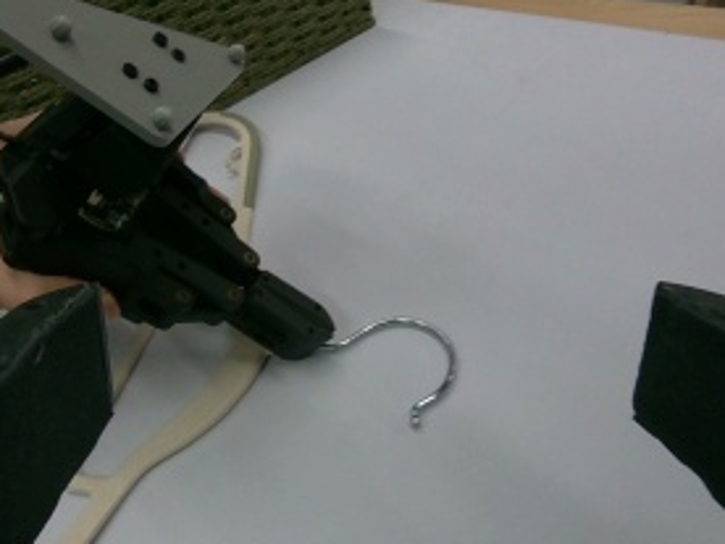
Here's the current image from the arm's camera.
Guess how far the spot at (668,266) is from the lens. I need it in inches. 10.0
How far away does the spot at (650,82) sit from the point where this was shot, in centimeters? 36.2
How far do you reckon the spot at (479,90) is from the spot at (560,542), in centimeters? 29.5
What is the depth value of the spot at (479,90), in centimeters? 39.1
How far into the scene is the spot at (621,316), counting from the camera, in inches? 9.4
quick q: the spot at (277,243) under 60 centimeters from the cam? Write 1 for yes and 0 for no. 1
